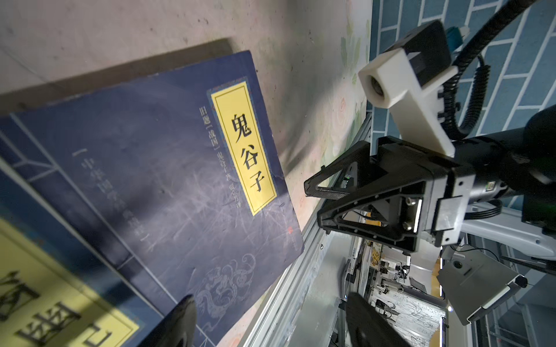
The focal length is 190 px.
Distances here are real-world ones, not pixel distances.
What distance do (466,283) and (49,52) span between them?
99.7 cm

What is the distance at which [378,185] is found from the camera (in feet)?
0.488

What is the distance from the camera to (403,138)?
0.174 metres

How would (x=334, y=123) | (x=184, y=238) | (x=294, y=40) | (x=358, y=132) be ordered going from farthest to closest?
(x=358, y=132)
(x=334, y=123)
(x=294, y=40)
(x=184, y=238)

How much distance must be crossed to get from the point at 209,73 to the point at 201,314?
14.7cm

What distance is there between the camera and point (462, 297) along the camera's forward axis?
0.625 m

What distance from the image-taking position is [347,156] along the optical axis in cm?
19.7

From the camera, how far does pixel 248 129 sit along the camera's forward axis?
0.138 meters

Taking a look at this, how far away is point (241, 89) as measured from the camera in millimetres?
128

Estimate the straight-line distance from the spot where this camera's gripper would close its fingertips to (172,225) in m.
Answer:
0.064

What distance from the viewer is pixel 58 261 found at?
73 millimetres

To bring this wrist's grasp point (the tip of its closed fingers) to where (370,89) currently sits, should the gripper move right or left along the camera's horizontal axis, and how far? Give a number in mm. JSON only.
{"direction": "right", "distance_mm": 73}

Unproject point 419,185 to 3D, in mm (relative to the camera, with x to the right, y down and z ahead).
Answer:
(101, -3, 131)

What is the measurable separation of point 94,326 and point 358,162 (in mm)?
214

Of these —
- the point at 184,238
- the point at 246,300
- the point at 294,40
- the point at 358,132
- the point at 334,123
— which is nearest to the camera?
the point at 184,238

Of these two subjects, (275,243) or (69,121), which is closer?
(69,121)

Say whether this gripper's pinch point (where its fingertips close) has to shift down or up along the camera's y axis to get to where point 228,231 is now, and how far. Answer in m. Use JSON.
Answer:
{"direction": "up", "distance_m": 0.023}

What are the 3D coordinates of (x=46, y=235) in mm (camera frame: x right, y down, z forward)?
(-80, 15, 70)

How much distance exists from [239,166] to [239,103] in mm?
39

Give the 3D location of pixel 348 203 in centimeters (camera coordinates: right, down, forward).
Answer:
(6.2, 1.0, 15.4)

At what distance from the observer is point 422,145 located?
15.9 centimetres

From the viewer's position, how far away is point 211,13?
0.399ft

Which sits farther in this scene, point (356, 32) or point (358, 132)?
point (358, 132)

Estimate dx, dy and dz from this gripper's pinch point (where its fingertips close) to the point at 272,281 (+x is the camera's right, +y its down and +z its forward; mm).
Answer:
(2, 35, 102)

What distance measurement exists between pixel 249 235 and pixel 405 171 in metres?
0.126

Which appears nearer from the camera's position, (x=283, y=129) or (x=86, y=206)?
(x=86, y=206)
